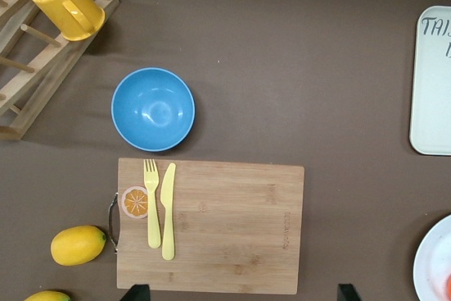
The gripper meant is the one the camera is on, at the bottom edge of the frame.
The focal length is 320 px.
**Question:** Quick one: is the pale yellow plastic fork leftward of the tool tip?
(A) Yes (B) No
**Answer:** A

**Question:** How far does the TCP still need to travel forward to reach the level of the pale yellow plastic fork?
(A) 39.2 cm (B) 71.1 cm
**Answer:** A

